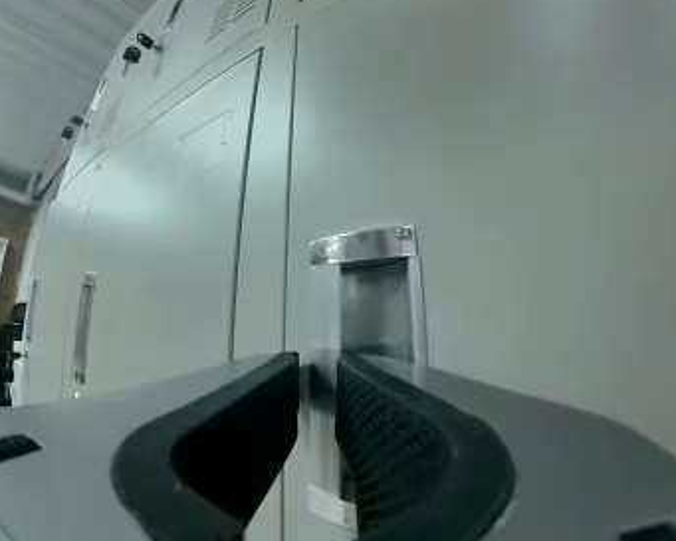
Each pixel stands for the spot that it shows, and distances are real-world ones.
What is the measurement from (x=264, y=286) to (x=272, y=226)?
0.088 ft

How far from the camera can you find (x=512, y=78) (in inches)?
3.41

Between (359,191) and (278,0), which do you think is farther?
(278,0)

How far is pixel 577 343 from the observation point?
7.3cm

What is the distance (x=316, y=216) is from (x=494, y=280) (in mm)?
71

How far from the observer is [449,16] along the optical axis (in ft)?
0.329

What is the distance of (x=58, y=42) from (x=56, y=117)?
1055mm

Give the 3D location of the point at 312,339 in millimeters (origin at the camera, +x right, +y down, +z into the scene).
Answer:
(-10, 29, 124)

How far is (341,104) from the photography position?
0.404ft

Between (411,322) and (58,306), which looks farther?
(58,306)

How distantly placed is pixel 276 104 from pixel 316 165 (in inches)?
2.16

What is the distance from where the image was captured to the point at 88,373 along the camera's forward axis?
0.222 metres

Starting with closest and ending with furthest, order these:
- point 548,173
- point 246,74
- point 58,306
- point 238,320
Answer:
point 548,173, point 238,320, point 246,74, point 58,306

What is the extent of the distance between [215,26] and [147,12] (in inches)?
19.93

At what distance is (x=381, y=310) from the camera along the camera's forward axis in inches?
4.61

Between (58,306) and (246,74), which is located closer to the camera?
(246,74)

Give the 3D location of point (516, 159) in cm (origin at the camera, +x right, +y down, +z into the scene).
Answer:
(5.8, -3.4, 8.6)

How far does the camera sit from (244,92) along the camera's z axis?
163mm

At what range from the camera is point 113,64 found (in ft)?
1.528

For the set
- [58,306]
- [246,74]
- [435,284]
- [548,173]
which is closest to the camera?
[548,173]

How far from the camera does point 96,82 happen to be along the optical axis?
1626 mm

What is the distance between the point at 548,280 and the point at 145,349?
210 mm

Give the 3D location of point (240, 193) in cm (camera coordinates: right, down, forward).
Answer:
(-5.1, -3.9, 14.8)
